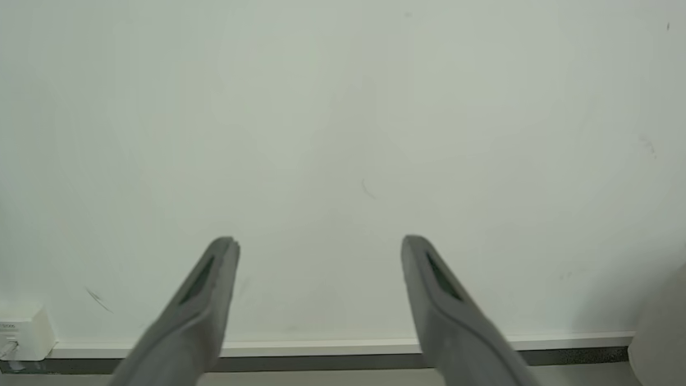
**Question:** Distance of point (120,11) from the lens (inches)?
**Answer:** Approx. 20.1in.

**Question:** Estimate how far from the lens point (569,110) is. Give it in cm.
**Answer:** Approx. 60.7cm.

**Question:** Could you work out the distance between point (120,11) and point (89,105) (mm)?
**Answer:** Approx. 139mm.

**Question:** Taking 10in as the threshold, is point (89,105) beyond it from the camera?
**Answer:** Yes.

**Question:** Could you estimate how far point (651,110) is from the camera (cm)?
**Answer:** Approx. 61.5cm.

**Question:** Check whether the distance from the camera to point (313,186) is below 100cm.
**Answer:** Yes.

